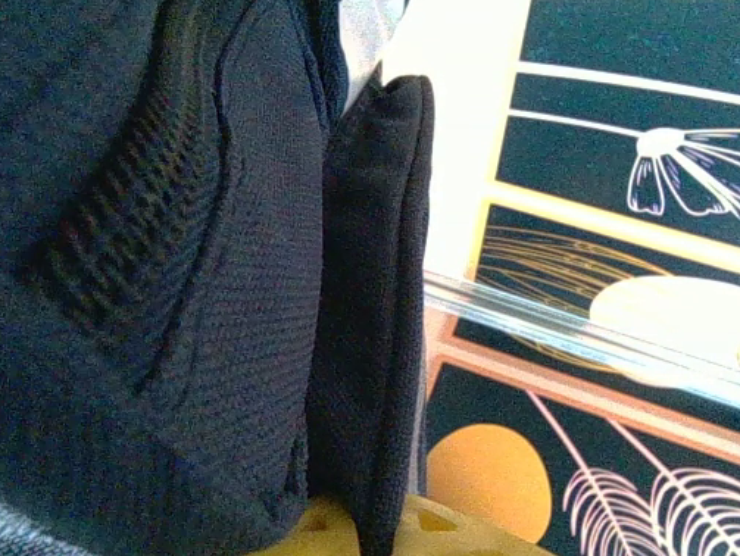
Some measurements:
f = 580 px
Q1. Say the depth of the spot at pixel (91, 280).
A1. Approximately 0.063 m

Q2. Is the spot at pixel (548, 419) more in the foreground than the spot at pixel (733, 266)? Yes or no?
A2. No

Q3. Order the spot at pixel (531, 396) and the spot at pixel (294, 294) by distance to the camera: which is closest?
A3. The spot at pixel (294, 294)

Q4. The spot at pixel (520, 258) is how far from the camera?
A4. Approximately 0.776 m

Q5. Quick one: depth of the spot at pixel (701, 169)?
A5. Approximately 0.536 m

